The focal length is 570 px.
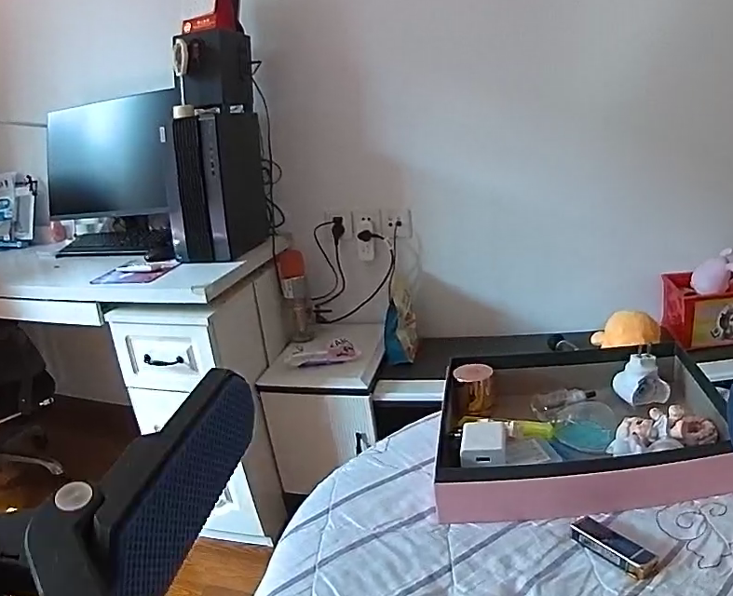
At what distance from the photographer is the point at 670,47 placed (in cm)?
132.5

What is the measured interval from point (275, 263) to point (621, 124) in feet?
3.43

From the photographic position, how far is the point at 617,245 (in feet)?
4.97

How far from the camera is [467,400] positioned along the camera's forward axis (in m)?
0.63

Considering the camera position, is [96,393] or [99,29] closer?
[99,29]

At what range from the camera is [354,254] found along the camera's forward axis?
1.67 meters

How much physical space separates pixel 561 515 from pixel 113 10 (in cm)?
196.1

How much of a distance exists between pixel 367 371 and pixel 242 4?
1.13m

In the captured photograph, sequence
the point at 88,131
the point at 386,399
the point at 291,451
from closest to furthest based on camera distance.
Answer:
1. the point at 386,399
2. the point at 291,451
3. the point at 88,131

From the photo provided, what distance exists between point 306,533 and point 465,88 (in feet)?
4.32

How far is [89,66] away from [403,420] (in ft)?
5.07

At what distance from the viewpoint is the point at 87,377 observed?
2.12 meters

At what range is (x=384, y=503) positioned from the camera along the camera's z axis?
0.50m

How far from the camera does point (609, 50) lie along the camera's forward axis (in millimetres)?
1368

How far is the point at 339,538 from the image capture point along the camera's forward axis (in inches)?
18.20

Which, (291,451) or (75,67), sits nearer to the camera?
(291,451)

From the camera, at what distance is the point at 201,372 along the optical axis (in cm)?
128.1

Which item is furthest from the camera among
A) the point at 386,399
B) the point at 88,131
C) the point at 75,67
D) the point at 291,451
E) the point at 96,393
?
the point at 96,393

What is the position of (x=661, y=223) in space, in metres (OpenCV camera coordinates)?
(0.835, -0.197, 1.468)

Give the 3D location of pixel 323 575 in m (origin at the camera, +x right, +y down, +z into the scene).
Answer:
(-0.043, 0.220, 0.418)

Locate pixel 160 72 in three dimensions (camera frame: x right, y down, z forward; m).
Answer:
(-0.693, -0.686, 1.670)

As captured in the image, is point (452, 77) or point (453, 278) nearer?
point (452, 77)

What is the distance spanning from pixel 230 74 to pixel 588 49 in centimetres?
97.8
